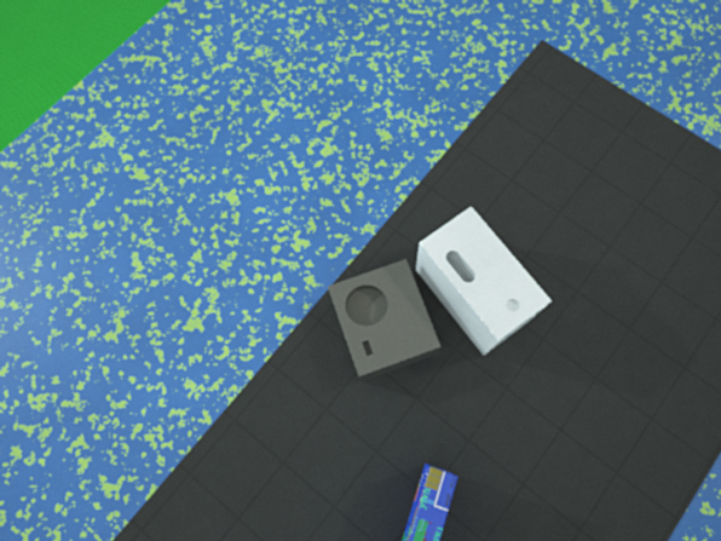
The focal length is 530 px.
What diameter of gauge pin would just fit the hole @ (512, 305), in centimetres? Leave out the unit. 0.9
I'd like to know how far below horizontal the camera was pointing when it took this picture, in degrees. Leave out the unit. 72
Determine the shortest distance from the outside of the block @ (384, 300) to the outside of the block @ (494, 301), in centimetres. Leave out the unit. 0.9
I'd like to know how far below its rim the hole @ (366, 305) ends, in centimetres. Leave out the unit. 1.0
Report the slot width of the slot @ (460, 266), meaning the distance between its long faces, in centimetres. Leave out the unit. 1.0
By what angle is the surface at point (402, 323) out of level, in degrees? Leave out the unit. 0
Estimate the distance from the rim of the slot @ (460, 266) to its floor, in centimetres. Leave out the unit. 1.8
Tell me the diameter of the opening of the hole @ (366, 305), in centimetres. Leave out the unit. 3.2
